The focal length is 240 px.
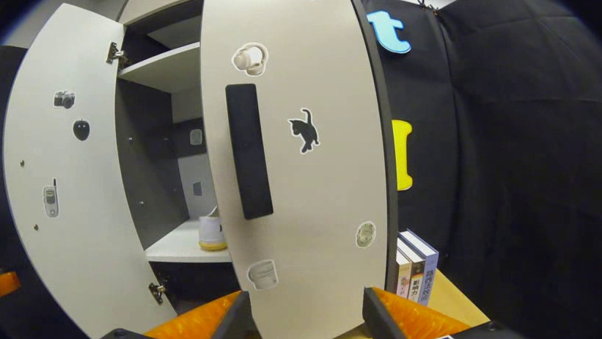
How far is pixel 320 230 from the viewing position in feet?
0.972

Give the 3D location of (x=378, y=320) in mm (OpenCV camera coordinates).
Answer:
(42, 89, 94)

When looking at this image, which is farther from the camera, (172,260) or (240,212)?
(172,260)

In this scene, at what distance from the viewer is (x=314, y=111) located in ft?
0.932

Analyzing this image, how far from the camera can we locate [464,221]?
0.833 m

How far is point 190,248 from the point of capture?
1.314 feet

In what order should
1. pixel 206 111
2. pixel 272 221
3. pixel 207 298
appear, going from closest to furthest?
pixel 206 111 → pixel 272 221 → pixel 207 298

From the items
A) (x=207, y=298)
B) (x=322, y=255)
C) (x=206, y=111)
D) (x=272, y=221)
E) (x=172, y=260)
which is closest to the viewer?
(x=206, y=111)

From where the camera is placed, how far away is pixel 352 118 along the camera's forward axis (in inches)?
12.33

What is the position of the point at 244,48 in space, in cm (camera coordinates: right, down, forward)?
(-6.5, -16.2, 23.4)

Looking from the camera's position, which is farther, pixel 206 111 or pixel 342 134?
pixel 342 134

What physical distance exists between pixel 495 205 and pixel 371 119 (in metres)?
0.779

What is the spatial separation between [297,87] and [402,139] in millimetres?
695

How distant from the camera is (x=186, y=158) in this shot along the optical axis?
62.2cm

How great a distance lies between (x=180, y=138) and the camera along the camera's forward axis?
615mm

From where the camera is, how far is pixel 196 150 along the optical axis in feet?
2.034

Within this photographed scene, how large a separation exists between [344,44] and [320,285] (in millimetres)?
409

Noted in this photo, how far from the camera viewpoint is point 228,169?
0.765 feet

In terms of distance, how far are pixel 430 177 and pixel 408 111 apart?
0.319 m

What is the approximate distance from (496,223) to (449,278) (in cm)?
42.5

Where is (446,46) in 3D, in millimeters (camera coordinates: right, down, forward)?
(694, -695, 813)

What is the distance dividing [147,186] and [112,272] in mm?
247

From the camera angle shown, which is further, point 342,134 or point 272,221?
point 342,134
